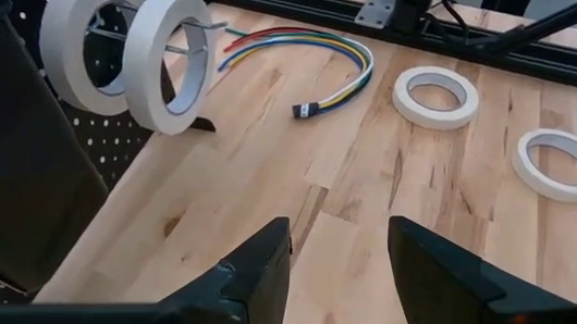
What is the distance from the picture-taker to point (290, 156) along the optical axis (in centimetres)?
43.5

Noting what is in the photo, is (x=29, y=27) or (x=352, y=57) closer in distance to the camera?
(x=29, y=27)

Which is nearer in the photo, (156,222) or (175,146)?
(156,222)

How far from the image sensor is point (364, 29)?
598mm

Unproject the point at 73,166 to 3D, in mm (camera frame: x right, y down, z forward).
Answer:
(-132, 3, 224)

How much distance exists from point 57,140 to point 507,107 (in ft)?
1.715

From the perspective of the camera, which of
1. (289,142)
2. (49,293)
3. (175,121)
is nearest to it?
(175,121)

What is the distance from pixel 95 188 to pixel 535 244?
1.325ft

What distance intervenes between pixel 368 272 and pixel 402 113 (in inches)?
9.30

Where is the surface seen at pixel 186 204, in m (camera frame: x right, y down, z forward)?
(-0.111, 0.047, 0.393)

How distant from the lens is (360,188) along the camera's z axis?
39.9 cm

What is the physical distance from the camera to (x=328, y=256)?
1.139 feet

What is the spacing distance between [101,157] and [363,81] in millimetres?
347

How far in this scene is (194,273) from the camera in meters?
0.341

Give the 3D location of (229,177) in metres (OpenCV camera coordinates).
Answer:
(-0.068, 0.019, 0.416)

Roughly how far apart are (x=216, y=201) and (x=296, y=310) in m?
0.149

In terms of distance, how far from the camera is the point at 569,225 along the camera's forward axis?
355 millimetres

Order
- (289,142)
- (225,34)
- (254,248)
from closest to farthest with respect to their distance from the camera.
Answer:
(254,248) < (289,142) < (225,34)

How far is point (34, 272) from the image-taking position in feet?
0.707

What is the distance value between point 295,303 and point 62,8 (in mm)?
294

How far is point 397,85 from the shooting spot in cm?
49.1

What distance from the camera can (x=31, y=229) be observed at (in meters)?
0.207

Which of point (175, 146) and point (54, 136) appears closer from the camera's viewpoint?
point (54, 136)
